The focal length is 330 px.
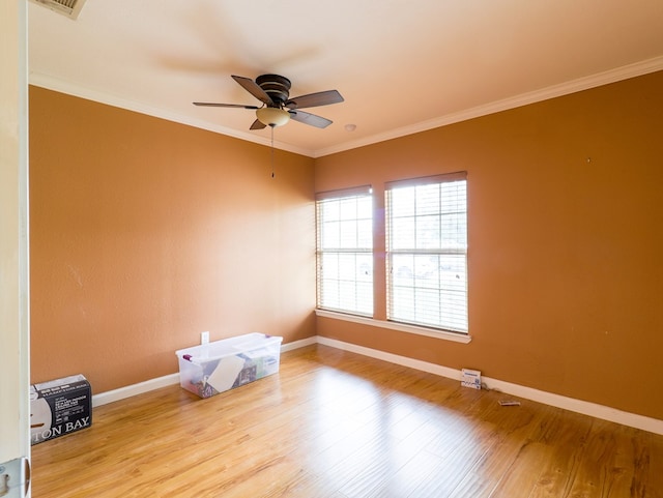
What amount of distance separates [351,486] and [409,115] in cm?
323

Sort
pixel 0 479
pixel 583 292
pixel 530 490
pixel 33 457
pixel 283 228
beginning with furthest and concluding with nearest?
pixel 283 228, pixel 583 292, pixel 33 457, pixel 530 490, pixel 0 479

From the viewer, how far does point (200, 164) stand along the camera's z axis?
3553 mm

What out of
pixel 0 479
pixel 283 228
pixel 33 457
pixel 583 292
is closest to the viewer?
pixel 0 479

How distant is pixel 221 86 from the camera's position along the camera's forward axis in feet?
9.14

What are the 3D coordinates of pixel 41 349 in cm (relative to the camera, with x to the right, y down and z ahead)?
(-230, 80, 263)

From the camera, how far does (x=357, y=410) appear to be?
282 cm

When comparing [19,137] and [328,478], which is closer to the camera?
[19,137]

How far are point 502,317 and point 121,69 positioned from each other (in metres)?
3.86

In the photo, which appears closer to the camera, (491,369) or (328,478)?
(328,478)

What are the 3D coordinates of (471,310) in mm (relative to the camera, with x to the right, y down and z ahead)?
(1410, 614, 3332)

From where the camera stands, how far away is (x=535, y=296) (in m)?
2.97

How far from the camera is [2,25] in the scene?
17.9 inches

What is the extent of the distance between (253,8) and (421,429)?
3.02 m

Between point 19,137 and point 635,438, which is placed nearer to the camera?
point 19,137

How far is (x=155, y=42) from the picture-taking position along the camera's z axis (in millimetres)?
2199

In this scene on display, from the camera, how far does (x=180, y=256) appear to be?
3406 mm

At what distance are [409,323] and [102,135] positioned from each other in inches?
141

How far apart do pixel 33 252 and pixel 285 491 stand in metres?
2.57

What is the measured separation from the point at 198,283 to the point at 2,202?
3.25 meters

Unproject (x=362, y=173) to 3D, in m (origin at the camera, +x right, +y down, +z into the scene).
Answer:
(0.39, -0.96, 4.23)

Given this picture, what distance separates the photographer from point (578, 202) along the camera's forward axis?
108 inches

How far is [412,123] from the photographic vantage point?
145 inches
